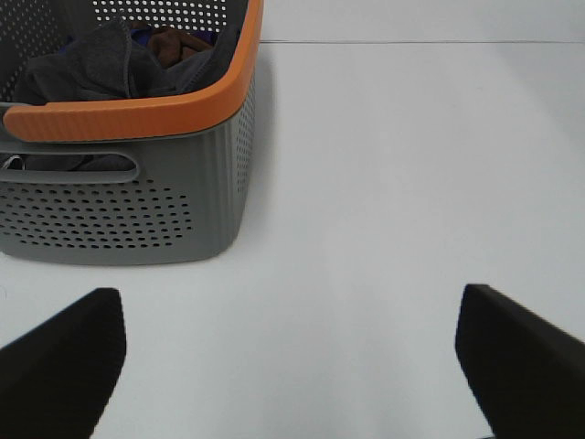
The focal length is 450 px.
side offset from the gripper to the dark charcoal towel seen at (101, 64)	Left: 7.0 inches.
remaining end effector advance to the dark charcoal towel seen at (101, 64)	14.0 inches.
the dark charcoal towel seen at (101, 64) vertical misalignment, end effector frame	Up: 1.5 inches.
